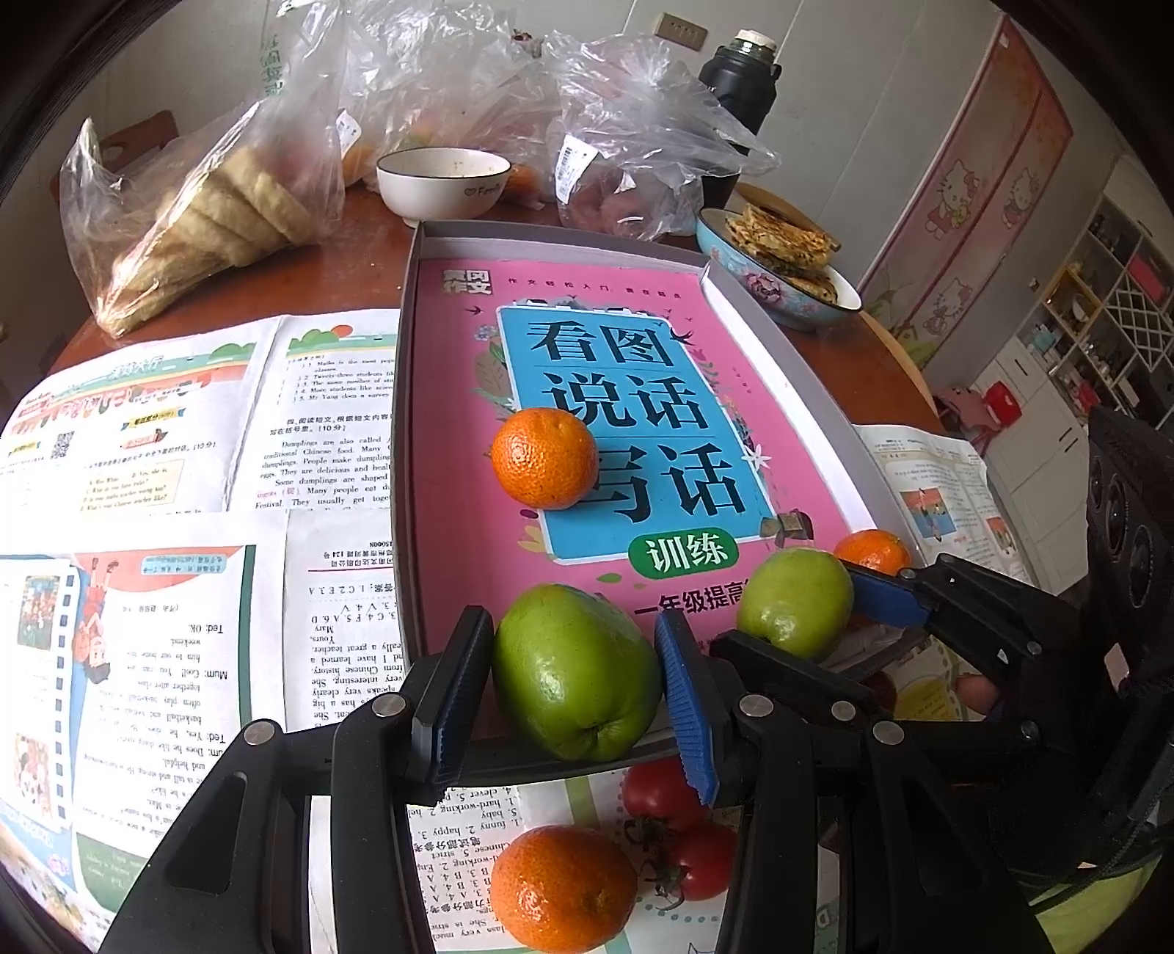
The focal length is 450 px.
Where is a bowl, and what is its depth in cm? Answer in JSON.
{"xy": [430, 180], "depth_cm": 25.7}
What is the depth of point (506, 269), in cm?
27.3
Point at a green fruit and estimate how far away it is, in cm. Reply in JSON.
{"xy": [577, 674], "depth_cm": 9.5}
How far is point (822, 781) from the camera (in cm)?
6.3
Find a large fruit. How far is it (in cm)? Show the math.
Pixel: (544, 455)
Opposite edges: (491, 458), (598, 458)
Apparent span = 598 - 491 = 107 px
True span ≈ 3.8 cm
Distance from the camera = focal length * true span / apparent span = 450 * 3.8 / 107 = 16.0 cm
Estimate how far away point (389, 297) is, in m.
0.249
